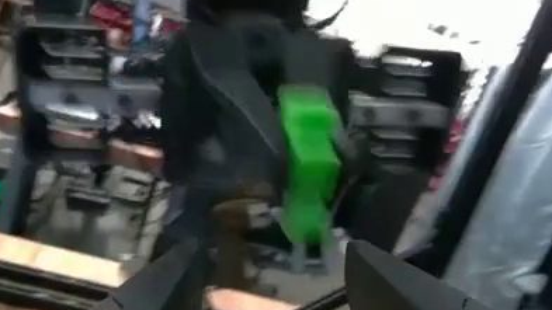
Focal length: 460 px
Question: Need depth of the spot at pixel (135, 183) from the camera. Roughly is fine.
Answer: 298 centimeters

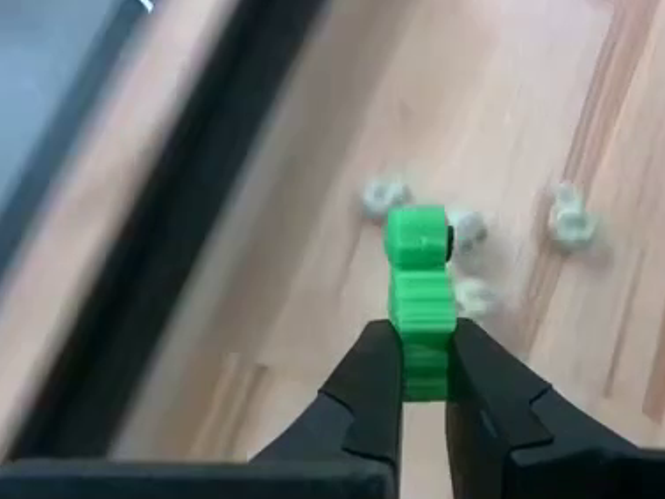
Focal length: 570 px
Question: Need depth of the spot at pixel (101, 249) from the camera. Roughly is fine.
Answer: 14 centimeters

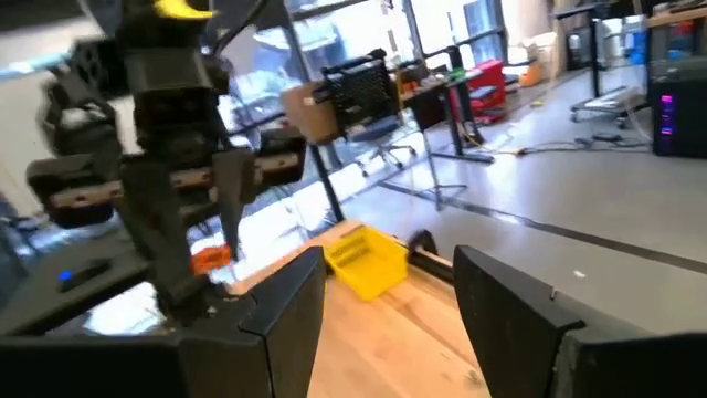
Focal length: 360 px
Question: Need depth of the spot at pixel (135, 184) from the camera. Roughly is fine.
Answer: 24 centimeters

